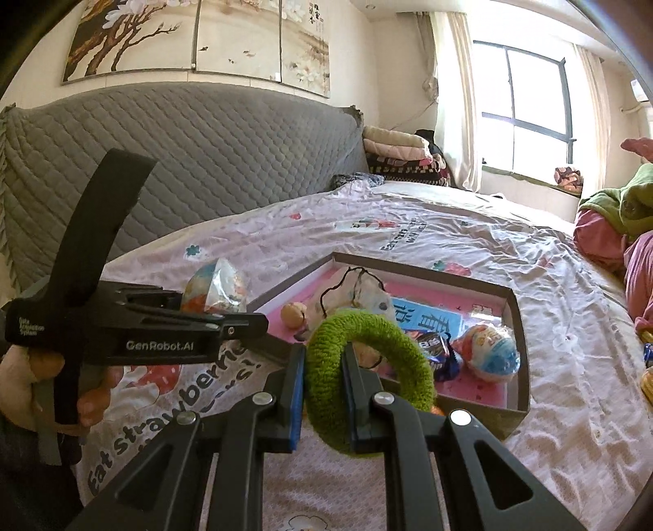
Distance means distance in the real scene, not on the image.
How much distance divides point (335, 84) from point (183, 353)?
2228 millimetres

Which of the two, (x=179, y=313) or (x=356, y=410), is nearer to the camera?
(x=356, y=410)

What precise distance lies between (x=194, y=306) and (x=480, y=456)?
0.578 feet

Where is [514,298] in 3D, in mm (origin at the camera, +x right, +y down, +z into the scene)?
(259, 17, 270)

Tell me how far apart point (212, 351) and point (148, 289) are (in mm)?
107

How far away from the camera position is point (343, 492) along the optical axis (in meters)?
0.124

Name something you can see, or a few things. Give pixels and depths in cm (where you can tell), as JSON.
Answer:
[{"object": "grey quilted headboard", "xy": [203, 143], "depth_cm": 69.2}, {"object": "walnut", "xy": [293, 314], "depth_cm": 27.9}, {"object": "fuzzy green ring", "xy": [368, 340]}]

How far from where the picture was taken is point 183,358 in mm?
103

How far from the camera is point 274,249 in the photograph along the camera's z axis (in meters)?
0.500

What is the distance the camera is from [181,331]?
0.332 ft

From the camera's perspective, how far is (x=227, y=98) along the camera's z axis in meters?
0.718

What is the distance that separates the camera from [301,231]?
584mm

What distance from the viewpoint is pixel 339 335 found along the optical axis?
118 mm

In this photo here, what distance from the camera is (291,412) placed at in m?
0.073

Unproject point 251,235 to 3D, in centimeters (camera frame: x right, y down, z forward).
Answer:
(-17.7, -12.1, 58.3)

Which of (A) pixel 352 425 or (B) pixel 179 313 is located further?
(B) pixel 179 313

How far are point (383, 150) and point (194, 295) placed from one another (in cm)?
192.5

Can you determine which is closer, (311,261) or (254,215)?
(311,261)
